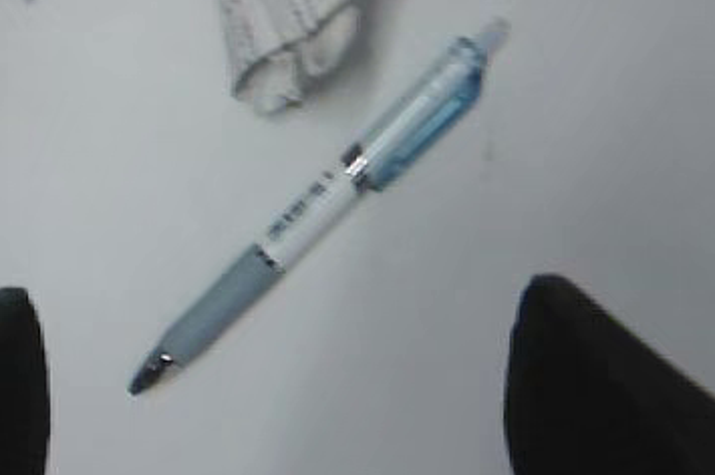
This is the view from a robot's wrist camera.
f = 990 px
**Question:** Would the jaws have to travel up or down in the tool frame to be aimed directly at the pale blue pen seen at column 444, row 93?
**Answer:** down

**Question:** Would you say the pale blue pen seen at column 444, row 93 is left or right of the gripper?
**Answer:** right

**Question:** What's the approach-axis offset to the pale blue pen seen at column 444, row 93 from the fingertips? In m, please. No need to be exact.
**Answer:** 0.15

